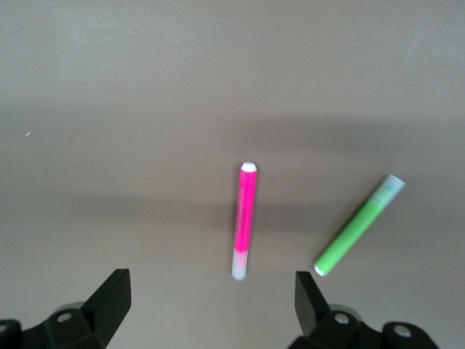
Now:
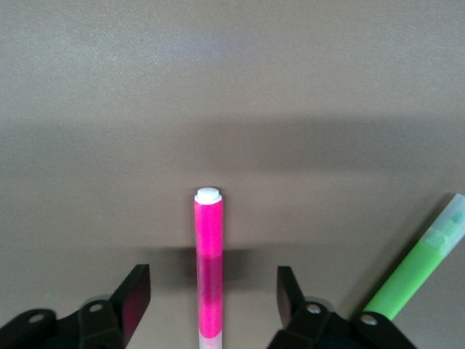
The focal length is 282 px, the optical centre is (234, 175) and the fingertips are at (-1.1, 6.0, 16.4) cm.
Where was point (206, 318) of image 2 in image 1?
[240, 241]
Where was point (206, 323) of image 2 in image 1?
[240, 243]
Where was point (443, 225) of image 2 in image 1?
[382, 192]
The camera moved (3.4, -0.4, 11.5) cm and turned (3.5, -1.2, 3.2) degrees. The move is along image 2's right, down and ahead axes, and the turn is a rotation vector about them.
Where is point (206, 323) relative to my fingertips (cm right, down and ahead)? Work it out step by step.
Same point in image 1: (240, 243)
Lens distortion: small
Without the rotation = (240, 243) rotated by (-3.5, 1.2, -3.2) degrees = (250, 261)
Disparity in y = 261 - 323 = -62 px
Pixels from centre = 261 - 175 = 86 px
Depth = (focal length * move down - pixels from centre * move ahead) / disparity = (282 * (-0.4) - 86 * 11.5) / (-62) = (-112.8 - 989) / (-62) = -1101.8 / (-62) = 17.8 cm
Right of the camera = (x - centre x) * depth / focal length = (206 - 234) * 17.8 / 282 = -1.8 cm
Down from the camera = (y - centre y) * depth / focal length = (323 - 175) * 17.8 / 282 = 9.3 cm
Offset = (right, down, depth) - fingertips = (-1.8, 9.3, 17.8) - (-1.1, 6.0, 16.4) = (-0.7, 3.3, 1.4) cm
Would the fingertips close on that exact spot? no
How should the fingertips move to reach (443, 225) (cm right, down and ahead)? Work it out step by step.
Same point in image 1: (382, 192)
Lens distortion: small
Without the rotation = (382, 192) rotated by (-3.5, 1.2, -3.2) degrees = (392, 201)
Disparity in x = 392 - 443 = -51 px
Pixels from centre = 392 - 234 = 158 px
Depth = (focal length * move right - pixels from centre * move ahead) / disparity = (282 * 3.4 - 158 * 11.5) / (-51) = (958.8 - 1817) / (-51) = -858.2 / (-51) = 16.8 cm
Right of the camera: about 12.6 cm
Down from the camera: about 3.0 cm
Offset = (right, down, depth) - fingertips = (12.6, 3.0, 16.8) - (-1.1, 6.0, 16.4) = (13.7, -3.0, 0.4) cm
Would the fingertips close on that exact spot? no
